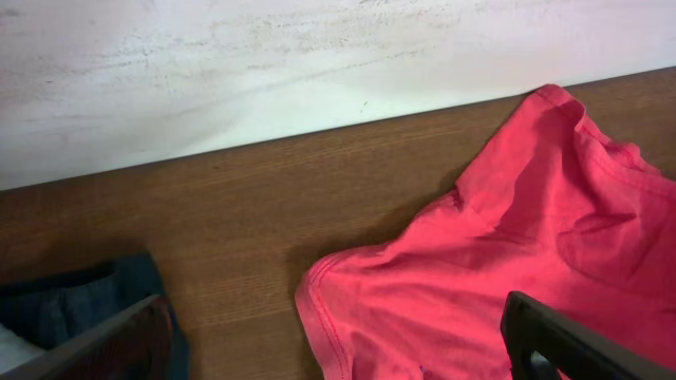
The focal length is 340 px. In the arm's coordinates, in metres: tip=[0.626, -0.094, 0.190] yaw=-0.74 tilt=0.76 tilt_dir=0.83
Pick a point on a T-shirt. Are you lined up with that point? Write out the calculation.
T-shirt: pixel (550, 227)
Going straight down, the gripper lands at: (335, 302)
Offset right in the picture: about 0.180 m
Offset up in the picture: about 0.062 m
Picture right, in the arm's axes = (cos(yaw), sin(yaw)) = (cos(-0.74), sin(-0.74)) = (0.738, -0.674)
Picture up, in the arm's axes = (-sin(yaw), cos(yaw)) = (0.674, 0.738)
Move = offset right * picture right + offset up * picture up = 0.180 * (0.738, -0.674) + 0.062 * (0.674, 0.738) = (0.175, -0.076) m
New position = tip + move = (0.626, -0.094) + (0.175, -0.076) = (0.801, -0.170) m
Length of the move = sqrt(0.175^2 + (-0.076)^2) = 0.191 m
Lined up (within 0.02 m)? 0.191 >= 0.02, so no
